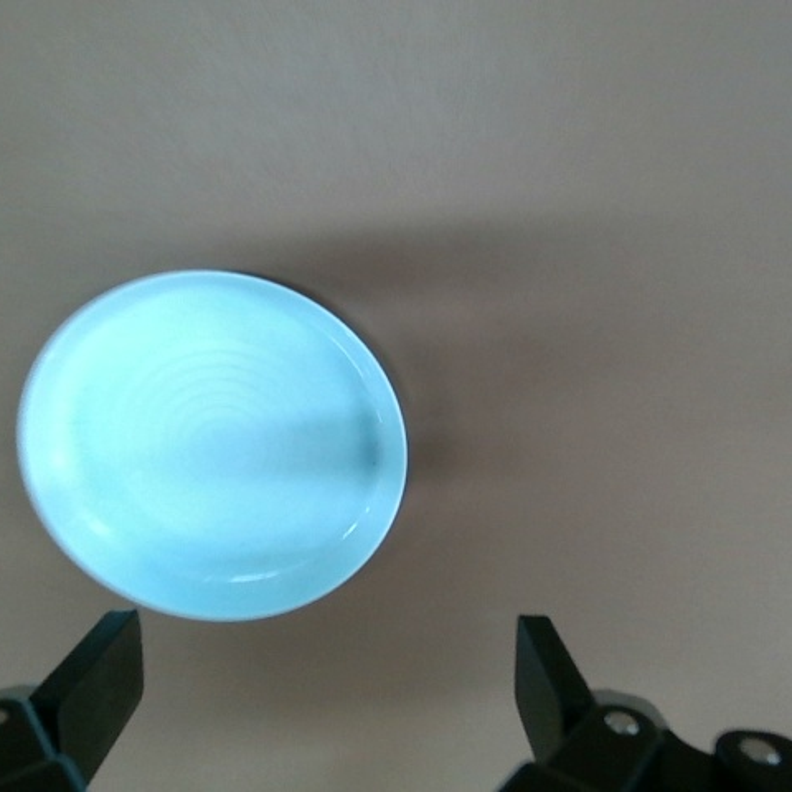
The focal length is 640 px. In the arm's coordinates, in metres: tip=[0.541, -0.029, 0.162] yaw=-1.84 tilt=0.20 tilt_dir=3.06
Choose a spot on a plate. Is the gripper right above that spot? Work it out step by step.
Plate: pixel (213, 433)
Where the gripper would land: (339, 416)
Error right in the picture ≈ -0.063 m
Error up in the picture ≈ -0.007 m
Picture right, in the arm's axes = (cos(yaw), sin(yaw)) = (cos(-1.84), sin(-1.84)) = (-0.266, -0.964)
Picture up, in the arm's axes = (-sin(yaw), cos(yaw)) = (0.964, -0.266)
Move = error right * picture right + error up * picture up = -0.063 * (-0.266, -0.964) + (-0.007) * (0.964, -0.266) = (0.010, 0.063) m
Goal = tip + move = (0.541, -0.029) + (0.010, 0.063) = (0.551, 0.034) m
Distance to move = sqrt(0.010^2 + 0.063^2) = 0.064 m
Lined up (within 0.02 m)? 0.064 >= 0.02, so no
